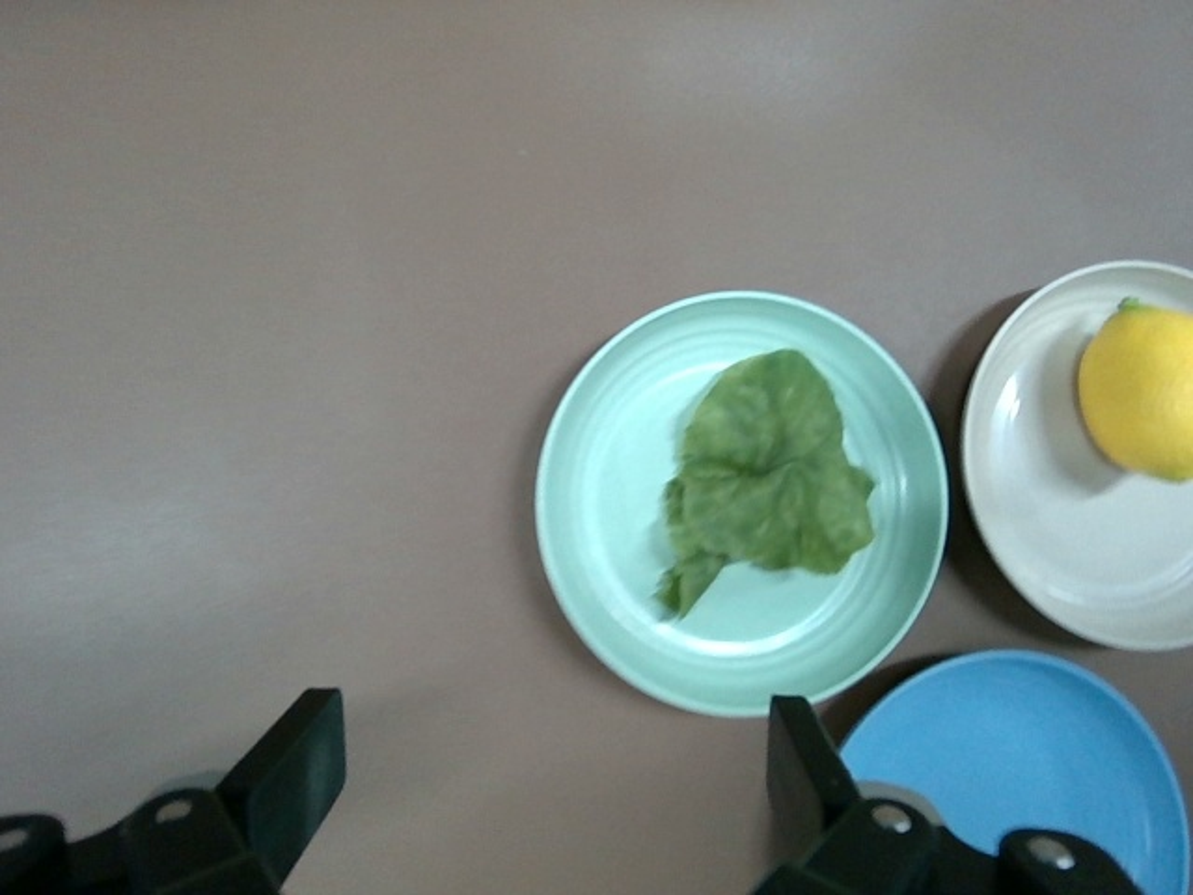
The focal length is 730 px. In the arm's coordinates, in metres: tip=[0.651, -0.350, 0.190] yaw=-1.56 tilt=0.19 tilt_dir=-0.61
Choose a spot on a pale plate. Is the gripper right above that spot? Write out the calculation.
Pale plate: pixel (765, 633)
Where the gripper would land: (538, 612)
Error right in the image ≈ 0.110 m
Error up in the image ≈ -0.012 m
Image right, in the arm's axes = (cos(yaw), sin(yaw)) = (cos(-1.56), sin(-1.56)) = (0.011, -1.000)
Image up, in the arm's axes = (-sin(yaw), cos(yaw)) = (1.000, 0.011)
Move = error right × image right + error up × image up = 0.110 × (0.011, -1.000) + (-0.012) × (1.000, 0.011) = (-0.011, -0.110) m
New position = tip + move = (0.651, -0.350) + (-0.011, -0.110) = (0.640, -0.460) m
Length of the move = √((-0.011)² + (-0.110)²) = 0.111 m
Lined up (within 0.02 m)? 0.111 ≥ 0.02, so no
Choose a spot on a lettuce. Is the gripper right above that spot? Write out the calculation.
Lettuce: pixel (768, 493)
Where the gripper would land: (538, 612)
Error right in the image ≈ 0.108 m
Error up in the image ≈ 0.056 m
Image right, in the arm's axes = (cos(yaw), sin(yaw)) = (cos(-1.56), sin(-1.56)) = (0.011, -1.000)
Image up, in the arm's axes = (-sin(yaw), cos(yaw)) = (1.000, 0.011)
Move = error right × image right + error up × image up = 0.108 × (0.011, -1.000) + 0.056 × (1.000, 0.011) = (0.057, -0.107) m
New position = tip + move = (0.651, -0.350) + (0.057, -0.107) = (0.708, -0.457) m
Length of the move = √(0.057² + (-0.107)²) = 0.121 m
Lined up (within 0.02 m)? 0.121 ≥ 0.02, so no
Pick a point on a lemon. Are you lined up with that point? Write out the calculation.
Lemon: pixel (1138, 364)
Where the gripper would land: (538, 612)
Error right in the image ≈ 0.281 m
Error up in the image ≈ 0.113 m
Image right, in the arm's axes = (cos(yaw), sin(yaw)) = (cos(-1.56), sin(-1.56)) = (0.011, -1.000)
Image up, in the arm's axes = (-sin(yaw), cos(yaw)) = (1.000, 0.011)
Move = error right × image right + error up × image up = 0.281 × (0.011, -1.000) + 0.113 × (1.000, 0.011) = (0.116, -0.280) m
New position = tip + move = (0.651, -0.350) + (0.116, -0.280) = (0.767, -0.630) m
Length of the move = √(0.116² + (-0.280)²) = 0.303 m
Lined up (within 0.02 m)? 0.303 ≥ 0.02, so no
